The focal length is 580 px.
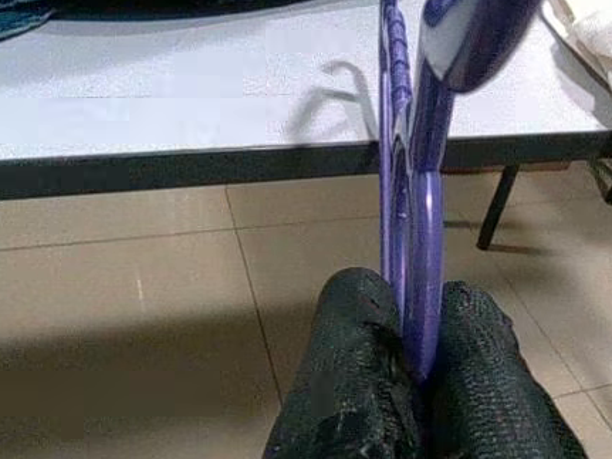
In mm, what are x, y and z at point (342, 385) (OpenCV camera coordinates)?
(4, 17, 61)

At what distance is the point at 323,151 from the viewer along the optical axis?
0.224 meters

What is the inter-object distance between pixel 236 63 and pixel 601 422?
3.194 ft

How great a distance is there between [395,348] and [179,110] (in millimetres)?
184

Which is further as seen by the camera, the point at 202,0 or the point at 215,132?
the point at 202,0

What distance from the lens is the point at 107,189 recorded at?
210mm

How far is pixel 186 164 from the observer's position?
0.214 m

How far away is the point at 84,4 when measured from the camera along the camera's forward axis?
0.969 feet

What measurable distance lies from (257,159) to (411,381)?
16.2 centimetres

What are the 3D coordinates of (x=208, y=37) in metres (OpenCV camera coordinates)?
(-0.047, -0.092, 0.283)

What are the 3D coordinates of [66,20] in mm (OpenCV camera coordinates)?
(-110, -96, 278)

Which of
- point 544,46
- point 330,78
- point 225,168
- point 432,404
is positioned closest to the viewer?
point 432,404

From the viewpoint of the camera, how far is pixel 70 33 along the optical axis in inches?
10.62

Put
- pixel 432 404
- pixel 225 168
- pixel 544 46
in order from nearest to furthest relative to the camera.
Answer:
pixel 432 404, pixel 225 168, pixel 544 46

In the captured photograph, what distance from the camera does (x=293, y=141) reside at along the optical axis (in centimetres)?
22.2

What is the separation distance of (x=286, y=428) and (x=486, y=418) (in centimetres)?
2.2

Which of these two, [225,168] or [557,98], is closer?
[225,168]

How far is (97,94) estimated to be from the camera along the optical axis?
0.766ft

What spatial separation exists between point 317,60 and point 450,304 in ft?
0.725

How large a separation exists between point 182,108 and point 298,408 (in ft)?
0.616

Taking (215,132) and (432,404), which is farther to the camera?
(215,132)

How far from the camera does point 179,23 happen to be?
0.959 ft

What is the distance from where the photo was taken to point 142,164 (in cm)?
20.9
